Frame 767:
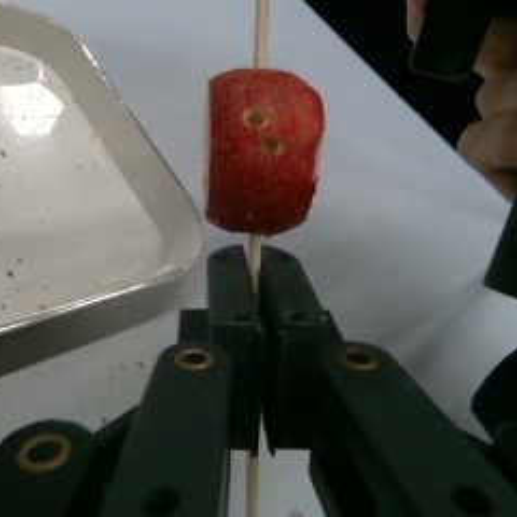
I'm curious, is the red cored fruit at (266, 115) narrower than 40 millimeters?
Yes
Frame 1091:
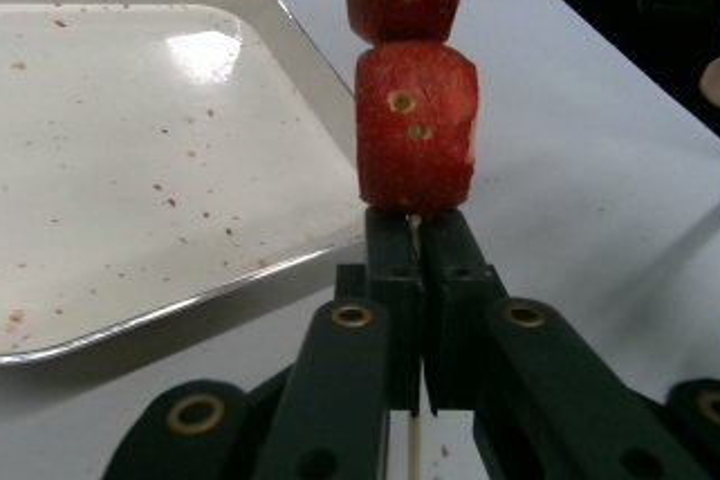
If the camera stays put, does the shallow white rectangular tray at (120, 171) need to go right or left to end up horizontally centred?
right
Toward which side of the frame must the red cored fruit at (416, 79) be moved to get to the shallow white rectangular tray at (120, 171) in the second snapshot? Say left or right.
left
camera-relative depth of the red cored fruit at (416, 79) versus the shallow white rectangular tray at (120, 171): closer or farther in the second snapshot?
closer
